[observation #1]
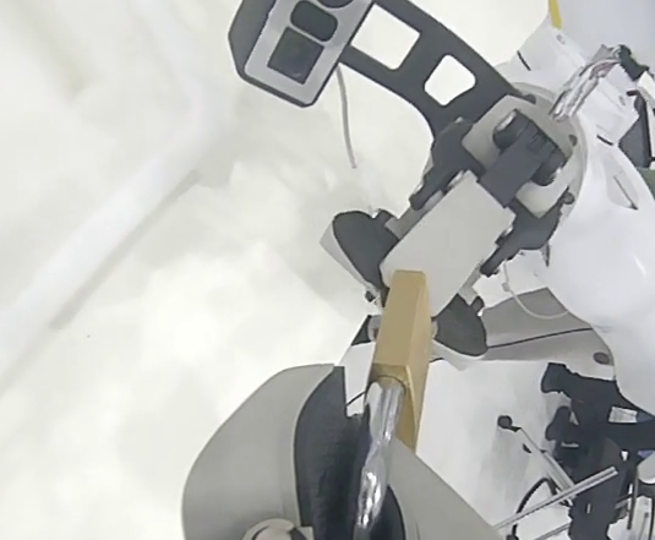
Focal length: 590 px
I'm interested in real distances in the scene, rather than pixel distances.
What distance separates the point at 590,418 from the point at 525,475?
40.7 cm
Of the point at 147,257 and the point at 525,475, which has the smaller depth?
the point at 147,257
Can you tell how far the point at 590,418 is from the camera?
243.6 cm
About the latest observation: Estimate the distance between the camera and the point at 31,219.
26.6 cm
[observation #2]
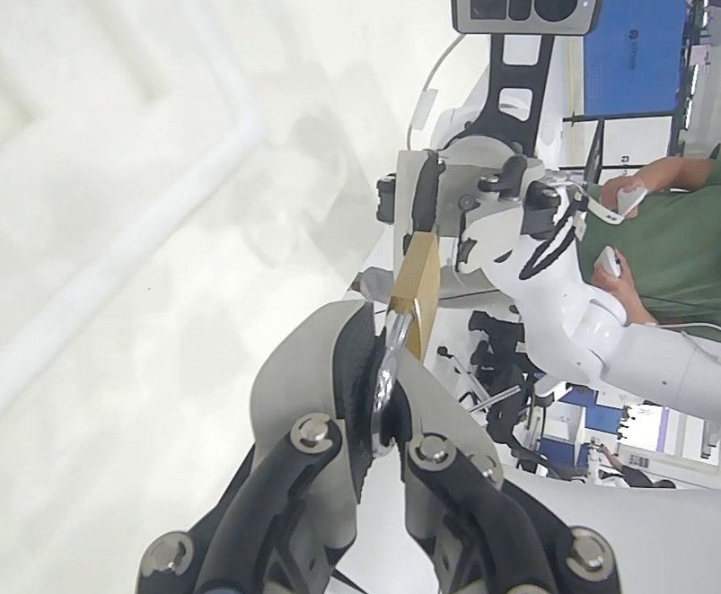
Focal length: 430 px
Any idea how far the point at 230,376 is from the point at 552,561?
34.6 cm
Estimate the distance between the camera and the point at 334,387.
10.1 cm
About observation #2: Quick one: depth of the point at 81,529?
28.0 cm
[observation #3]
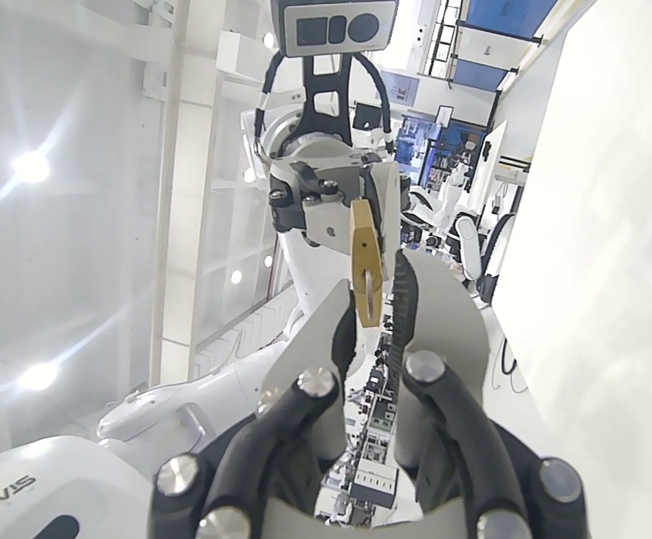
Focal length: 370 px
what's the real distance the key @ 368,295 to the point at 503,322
66.9 cm
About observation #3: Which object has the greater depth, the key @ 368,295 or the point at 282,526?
the key @ 368,295
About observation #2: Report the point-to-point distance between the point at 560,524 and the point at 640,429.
478.7 cm
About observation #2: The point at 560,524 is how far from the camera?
7.2 cm
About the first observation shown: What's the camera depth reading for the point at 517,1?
74.9 cm
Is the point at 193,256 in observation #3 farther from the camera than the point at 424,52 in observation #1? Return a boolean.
true
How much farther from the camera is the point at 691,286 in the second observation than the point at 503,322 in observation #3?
17.0 cm
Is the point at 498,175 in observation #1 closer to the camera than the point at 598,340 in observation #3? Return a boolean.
true
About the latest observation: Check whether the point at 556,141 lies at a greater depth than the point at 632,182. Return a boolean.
true
